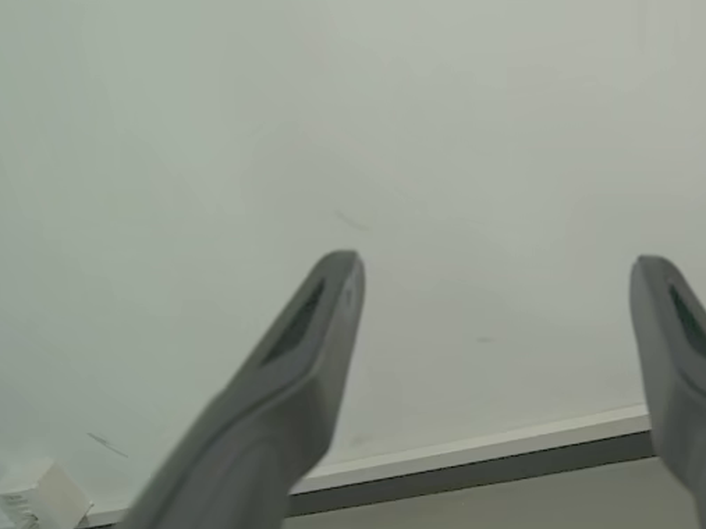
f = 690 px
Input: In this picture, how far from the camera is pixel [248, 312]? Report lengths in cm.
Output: 77.1cm.
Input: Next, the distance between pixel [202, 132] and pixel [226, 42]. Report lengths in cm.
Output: 9.5cm.
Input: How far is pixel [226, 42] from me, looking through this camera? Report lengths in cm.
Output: 61.0cm.
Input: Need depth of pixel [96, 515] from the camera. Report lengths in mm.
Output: 1027mm.
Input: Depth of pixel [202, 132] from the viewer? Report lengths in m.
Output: 0.668m.
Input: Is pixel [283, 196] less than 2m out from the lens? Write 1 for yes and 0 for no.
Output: 1
